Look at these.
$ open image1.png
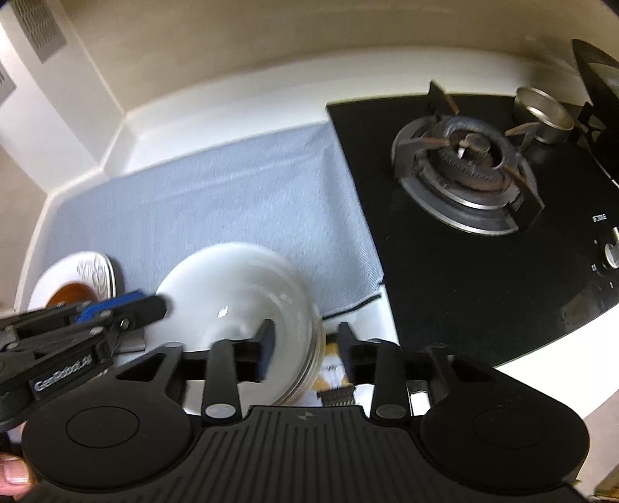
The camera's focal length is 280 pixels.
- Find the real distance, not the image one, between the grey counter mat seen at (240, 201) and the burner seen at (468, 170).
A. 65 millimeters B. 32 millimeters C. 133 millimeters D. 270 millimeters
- D
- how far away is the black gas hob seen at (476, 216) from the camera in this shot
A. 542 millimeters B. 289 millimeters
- B
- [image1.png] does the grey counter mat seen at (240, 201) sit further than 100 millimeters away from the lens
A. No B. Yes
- B
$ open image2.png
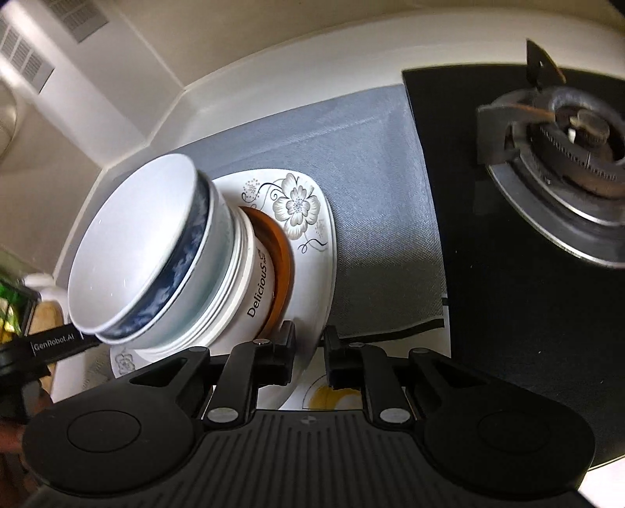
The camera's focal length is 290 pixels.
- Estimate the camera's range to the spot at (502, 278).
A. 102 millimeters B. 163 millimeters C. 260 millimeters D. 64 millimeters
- B
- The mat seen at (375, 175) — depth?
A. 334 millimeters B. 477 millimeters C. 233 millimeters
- C
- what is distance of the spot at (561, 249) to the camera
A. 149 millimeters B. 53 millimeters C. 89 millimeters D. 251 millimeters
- A
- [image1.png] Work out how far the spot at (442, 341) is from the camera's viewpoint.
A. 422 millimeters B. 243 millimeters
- B
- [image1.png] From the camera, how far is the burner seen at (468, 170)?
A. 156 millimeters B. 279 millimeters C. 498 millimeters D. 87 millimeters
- B
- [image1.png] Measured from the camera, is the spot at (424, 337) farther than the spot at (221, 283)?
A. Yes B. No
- A
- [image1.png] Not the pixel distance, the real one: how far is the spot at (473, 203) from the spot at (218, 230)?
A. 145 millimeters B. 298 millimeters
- B
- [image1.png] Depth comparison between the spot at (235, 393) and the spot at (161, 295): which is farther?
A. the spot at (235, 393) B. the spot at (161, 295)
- B
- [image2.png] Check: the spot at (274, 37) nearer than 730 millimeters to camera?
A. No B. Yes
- B
